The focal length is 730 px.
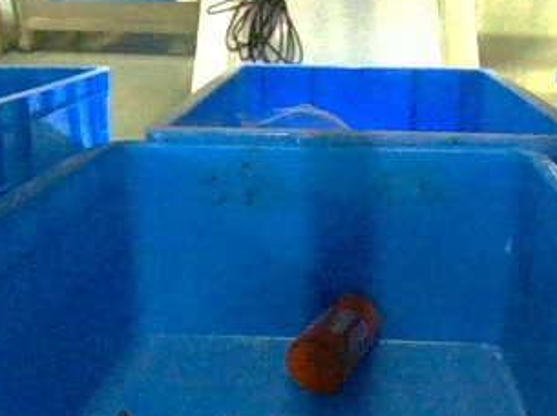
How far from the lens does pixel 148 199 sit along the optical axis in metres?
0.56

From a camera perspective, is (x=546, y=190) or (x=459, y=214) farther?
(x=459, y=214)

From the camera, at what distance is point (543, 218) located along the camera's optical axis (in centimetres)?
45.1

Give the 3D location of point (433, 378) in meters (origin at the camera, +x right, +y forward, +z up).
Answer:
(0.111, 0.509, -0.123)

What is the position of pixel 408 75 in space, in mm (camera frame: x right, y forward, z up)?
(172, 977, 173)

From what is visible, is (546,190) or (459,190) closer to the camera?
(546,190)

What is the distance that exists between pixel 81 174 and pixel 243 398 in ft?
0.60

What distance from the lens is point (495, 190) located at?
1.718 ft

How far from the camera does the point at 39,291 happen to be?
426mm

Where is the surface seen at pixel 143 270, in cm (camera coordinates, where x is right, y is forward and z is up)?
(-10.2, 56.8, -4.9)

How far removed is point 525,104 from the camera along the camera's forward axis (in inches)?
28.93

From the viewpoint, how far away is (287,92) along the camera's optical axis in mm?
992

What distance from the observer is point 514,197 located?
0.52 meters

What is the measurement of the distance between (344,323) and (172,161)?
6.76 inches

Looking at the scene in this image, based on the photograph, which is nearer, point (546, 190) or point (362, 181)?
point (546, 190)

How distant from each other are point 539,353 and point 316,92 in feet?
2.01

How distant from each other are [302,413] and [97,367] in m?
0.14

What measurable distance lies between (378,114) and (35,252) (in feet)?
2.11

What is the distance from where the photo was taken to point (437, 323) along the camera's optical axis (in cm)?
55.3

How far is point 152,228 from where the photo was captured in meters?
0.56

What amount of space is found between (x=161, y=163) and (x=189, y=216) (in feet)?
0.14
